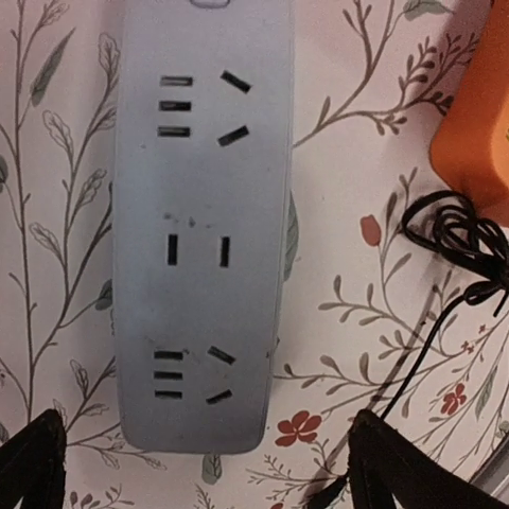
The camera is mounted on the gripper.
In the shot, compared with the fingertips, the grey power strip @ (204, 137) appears higher.
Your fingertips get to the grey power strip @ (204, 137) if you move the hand 1 mm left, 76 mm up and 24 mm forward.
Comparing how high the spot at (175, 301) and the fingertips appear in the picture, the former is higher.
